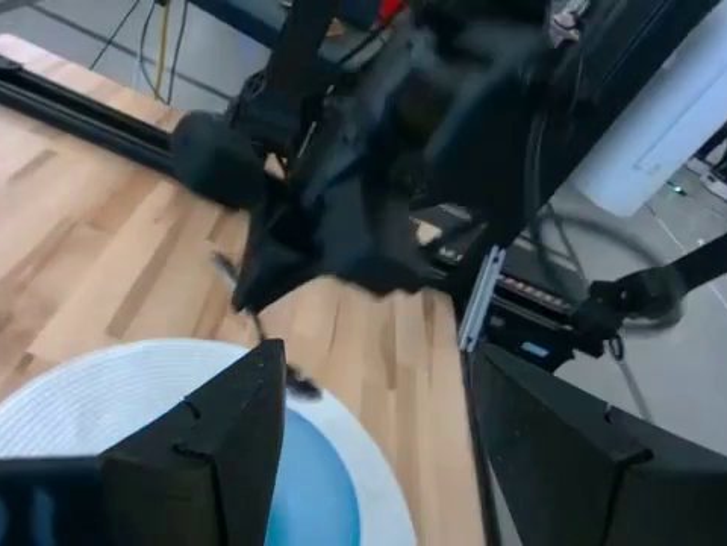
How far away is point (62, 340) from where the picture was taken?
0.42 m

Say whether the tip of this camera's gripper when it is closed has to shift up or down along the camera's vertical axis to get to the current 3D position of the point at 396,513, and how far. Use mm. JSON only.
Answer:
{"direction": "down", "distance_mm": 202}

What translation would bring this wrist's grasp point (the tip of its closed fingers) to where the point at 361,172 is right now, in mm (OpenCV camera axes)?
(-6, -75, 160)

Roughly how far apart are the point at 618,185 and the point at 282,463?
13.330ft

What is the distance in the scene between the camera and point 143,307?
0.49 meters

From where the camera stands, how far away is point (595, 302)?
82.3 cm

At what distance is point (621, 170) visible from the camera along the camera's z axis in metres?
3.76

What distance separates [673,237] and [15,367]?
16.346ft

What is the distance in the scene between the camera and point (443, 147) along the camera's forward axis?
0.21 meters

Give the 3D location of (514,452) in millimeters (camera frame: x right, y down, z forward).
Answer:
(26, 31, 86)

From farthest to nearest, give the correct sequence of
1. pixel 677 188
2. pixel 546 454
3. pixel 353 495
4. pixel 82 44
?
pixel 677 188 → pixel 82 44 → pixel 353 495 → pixel 546 454

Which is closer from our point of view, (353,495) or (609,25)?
(353,495)

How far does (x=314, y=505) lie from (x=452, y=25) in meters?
0.34

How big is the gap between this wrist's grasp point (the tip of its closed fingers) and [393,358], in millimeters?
507

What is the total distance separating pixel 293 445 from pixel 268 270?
0.544ft

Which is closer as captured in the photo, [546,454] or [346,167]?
[546,454]

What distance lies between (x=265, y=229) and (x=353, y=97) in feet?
0.29

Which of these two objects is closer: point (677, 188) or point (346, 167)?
point (346, 167)

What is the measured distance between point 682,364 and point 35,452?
11.498 ft

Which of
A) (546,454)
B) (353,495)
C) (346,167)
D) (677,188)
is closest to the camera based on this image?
(546,454)

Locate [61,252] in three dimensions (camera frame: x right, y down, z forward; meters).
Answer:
(-0.311, -0.021, 0.488)

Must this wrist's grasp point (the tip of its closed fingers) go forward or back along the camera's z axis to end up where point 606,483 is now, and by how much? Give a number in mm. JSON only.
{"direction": "back", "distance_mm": 47}

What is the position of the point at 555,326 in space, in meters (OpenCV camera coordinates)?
(0.322, 0.091, 0.843)

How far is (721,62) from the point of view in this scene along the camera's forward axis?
3255 millimetres

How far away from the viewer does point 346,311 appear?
2.071 feet

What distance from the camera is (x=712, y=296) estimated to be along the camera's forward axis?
167.16 inches

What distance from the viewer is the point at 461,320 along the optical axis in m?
0.74
